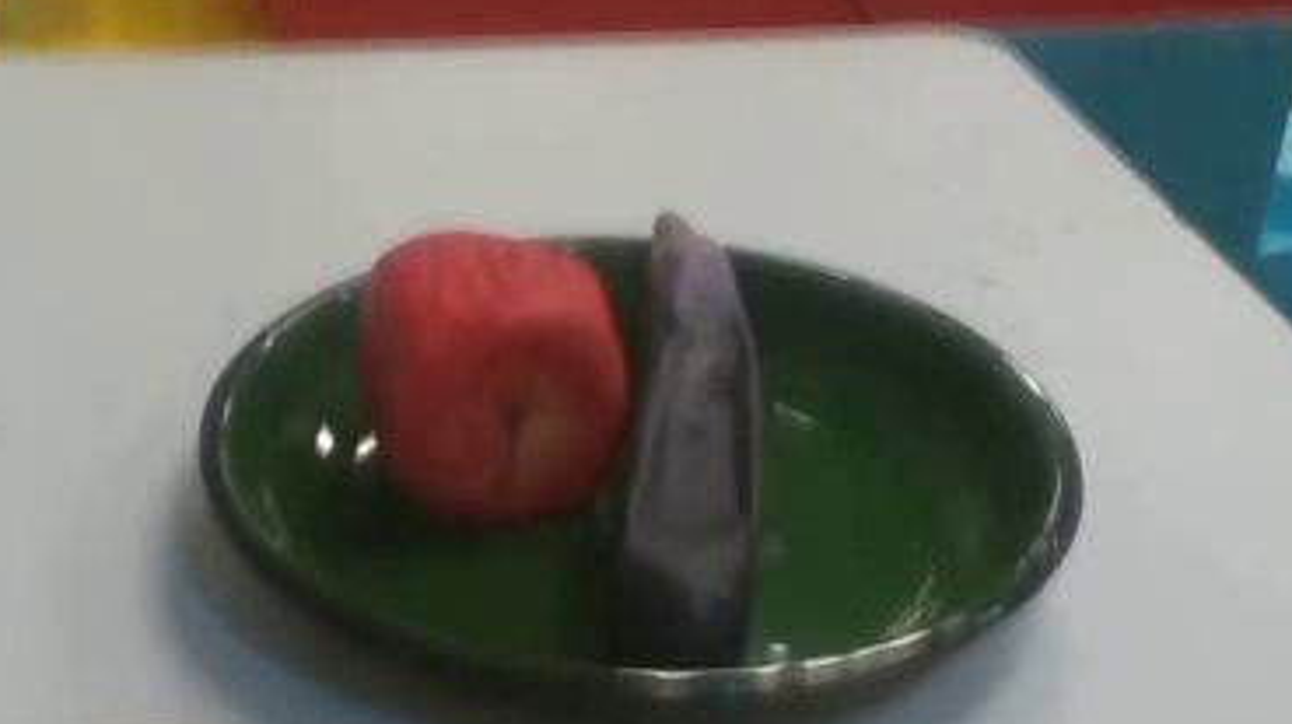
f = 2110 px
Input: Moving the green plate at 926,477 the greatest distance sideways to touch a side border, which border, left or right, would it touch?
Output: Left
Input: Reading the picture upward from its lower edge, which comes last, the red fruit at 495,386 or the eggplant?
Output: The red fruit
Input: Suppose the image is a map with north at the top. Is the eggplant north of the red fruit at 495,386?
Output: No
Input: If the green plate at 926,477 were shoved to the left across the picture, would it head toward the middle or the edge?
Output: The middle
